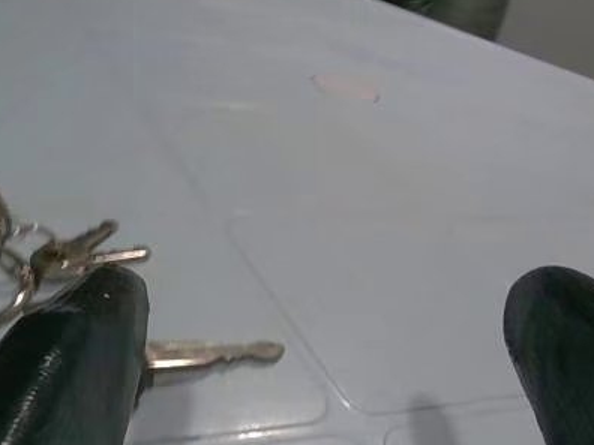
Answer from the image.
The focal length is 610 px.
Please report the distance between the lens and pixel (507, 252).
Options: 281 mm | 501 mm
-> 281 mm
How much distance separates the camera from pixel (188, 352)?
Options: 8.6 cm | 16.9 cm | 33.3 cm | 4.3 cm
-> 16.9 cm
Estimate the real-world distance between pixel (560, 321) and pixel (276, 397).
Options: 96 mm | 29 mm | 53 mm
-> 96 mm
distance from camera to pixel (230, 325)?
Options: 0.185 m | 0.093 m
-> 0.185 m
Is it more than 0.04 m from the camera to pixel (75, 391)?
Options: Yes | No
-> Yes
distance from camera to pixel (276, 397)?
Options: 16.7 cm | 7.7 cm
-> 16.7 cm
